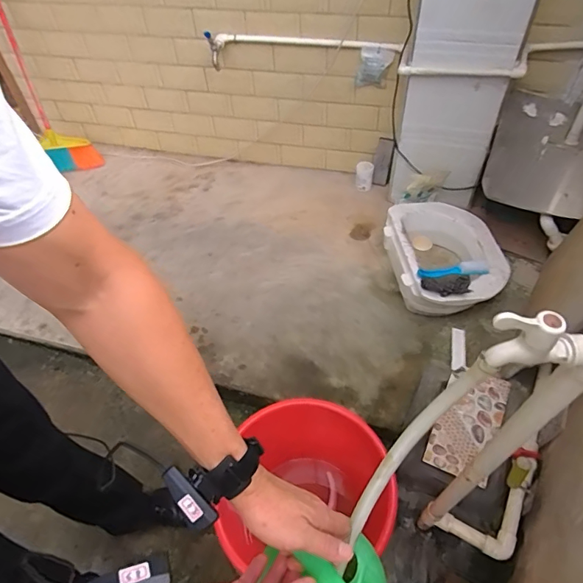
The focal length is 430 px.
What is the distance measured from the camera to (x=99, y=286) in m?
0.355

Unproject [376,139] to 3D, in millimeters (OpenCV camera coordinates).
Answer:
(350, -625, 1788)

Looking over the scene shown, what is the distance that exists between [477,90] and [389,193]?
1.636ft

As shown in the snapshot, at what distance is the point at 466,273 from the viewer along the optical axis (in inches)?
54.22

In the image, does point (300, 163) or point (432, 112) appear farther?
point (300, 163)

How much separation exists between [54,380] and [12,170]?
1.364m

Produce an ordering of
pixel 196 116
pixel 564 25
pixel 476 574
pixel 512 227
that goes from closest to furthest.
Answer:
pixel 476 574
pixel 564 25
pixel 512 227
pixel 196 116

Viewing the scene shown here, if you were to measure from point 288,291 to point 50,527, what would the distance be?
0.981 m

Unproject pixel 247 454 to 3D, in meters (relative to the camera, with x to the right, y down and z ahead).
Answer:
(-0.044, 0.164, 0.437)

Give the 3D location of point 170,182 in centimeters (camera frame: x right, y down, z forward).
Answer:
(-56.4, -50.6, 202.5)

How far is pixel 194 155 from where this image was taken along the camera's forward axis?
6.760 ft

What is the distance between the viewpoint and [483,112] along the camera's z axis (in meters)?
1.450

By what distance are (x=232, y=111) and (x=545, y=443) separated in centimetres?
166.5

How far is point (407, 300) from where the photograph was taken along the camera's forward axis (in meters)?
1.422

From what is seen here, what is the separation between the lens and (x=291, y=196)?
186.0 centimetres

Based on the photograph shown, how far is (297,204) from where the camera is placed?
1817mm

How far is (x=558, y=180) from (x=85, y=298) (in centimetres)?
161.4

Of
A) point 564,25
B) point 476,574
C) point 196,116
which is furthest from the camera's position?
point 196,116

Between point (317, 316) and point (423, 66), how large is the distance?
2.859 feet

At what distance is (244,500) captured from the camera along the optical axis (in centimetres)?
42.3

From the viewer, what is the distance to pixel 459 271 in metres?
1.387

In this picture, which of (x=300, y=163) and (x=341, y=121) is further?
(x=300, y=163)
